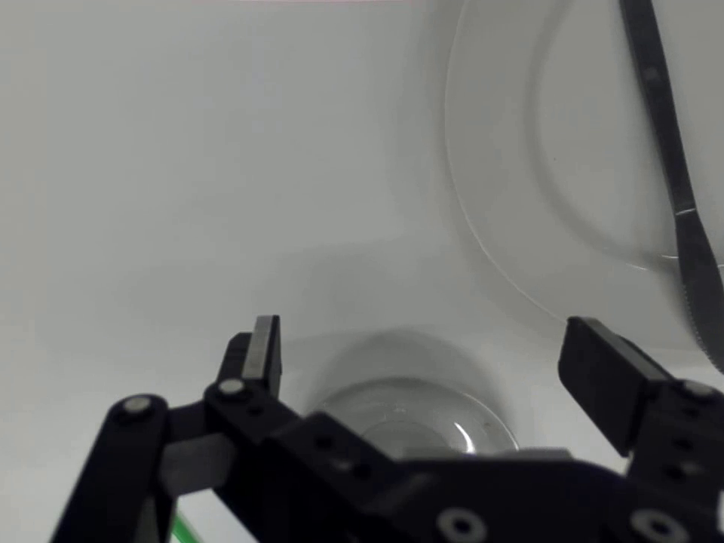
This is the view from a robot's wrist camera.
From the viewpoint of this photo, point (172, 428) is 10.4 cm away.
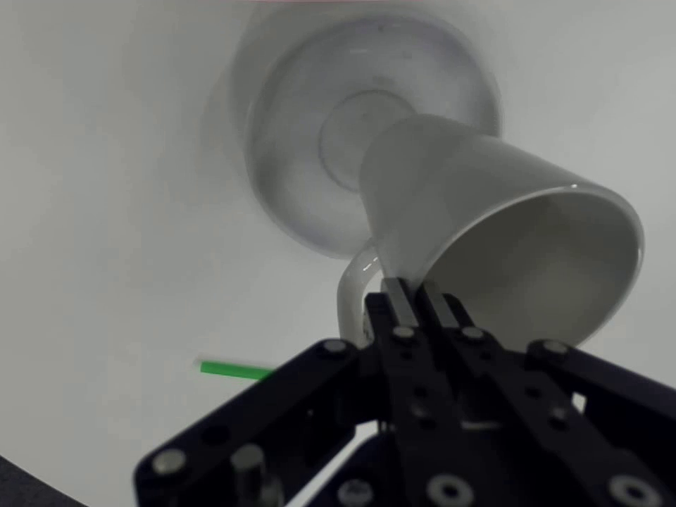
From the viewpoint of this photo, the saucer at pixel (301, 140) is 28.5 cm away.
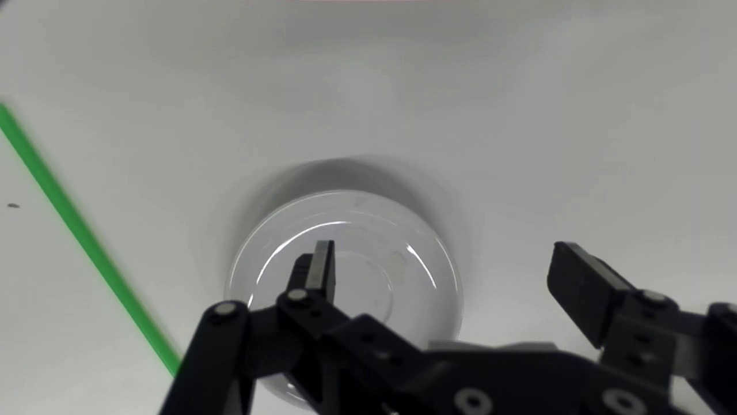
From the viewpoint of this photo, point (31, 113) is 23.9 cm away.
